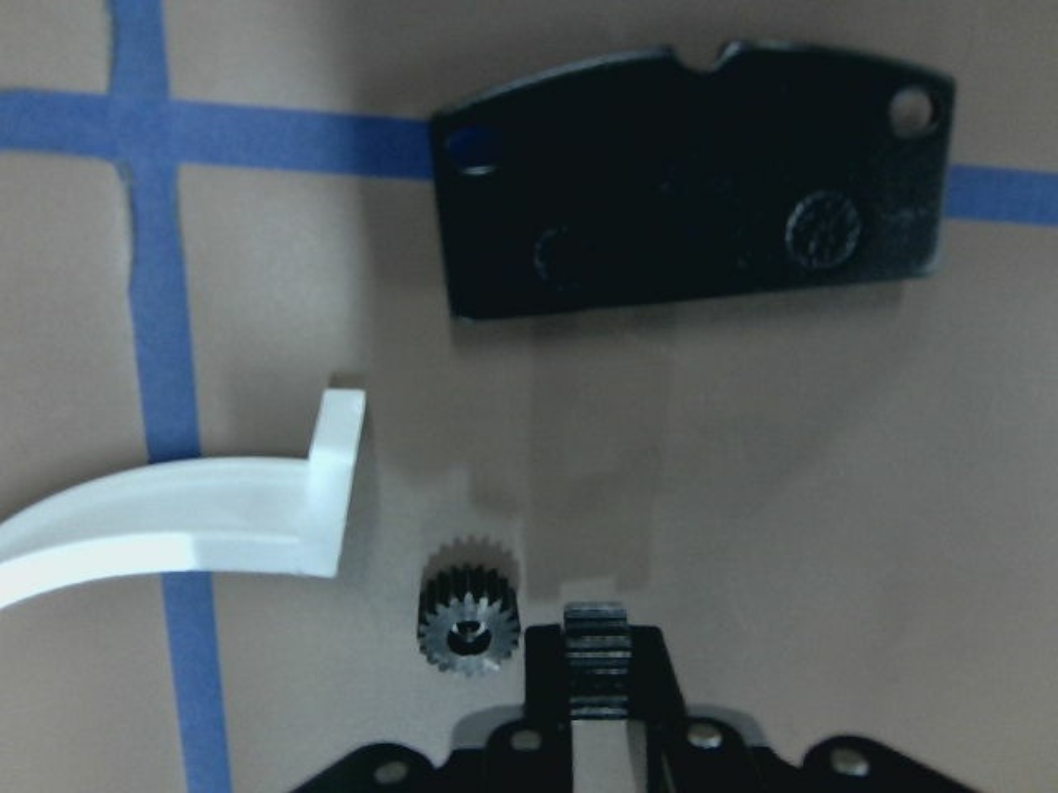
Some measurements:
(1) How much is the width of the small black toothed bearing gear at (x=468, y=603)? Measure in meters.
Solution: 0.020 meters, roughly.
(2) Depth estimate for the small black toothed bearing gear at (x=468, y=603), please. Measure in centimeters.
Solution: 15.5 centimeters from the camera.
